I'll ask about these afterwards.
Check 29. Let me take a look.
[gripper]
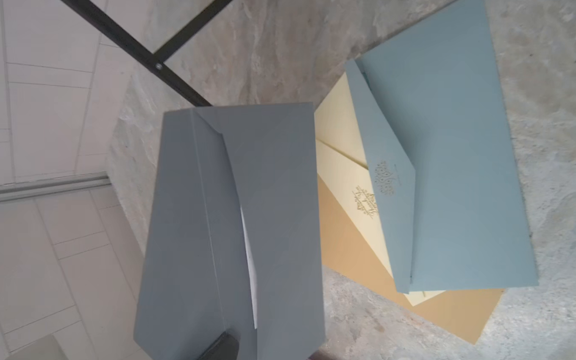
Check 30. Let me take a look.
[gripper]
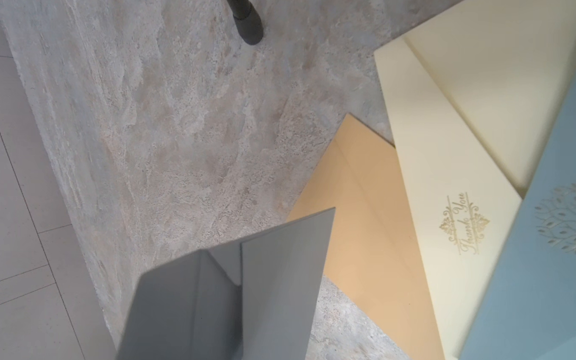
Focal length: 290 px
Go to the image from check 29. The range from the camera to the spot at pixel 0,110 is 0.504m.
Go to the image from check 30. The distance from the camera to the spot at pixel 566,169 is 0.154m.
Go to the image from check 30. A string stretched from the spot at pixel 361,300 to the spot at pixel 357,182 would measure 0.093m.
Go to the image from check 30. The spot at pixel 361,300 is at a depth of 0.230m.
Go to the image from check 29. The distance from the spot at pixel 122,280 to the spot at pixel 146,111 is 0.422m.
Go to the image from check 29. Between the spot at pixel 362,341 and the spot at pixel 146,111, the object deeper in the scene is the spot at pixel 146,111.
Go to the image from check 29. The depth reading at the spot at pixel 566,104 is 0.219m.
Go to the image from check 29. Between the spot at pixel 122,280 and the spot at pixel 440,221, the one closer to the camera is the spot at pixel 440,221.
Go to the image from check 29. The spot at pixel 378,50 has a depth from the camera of 0.293m.
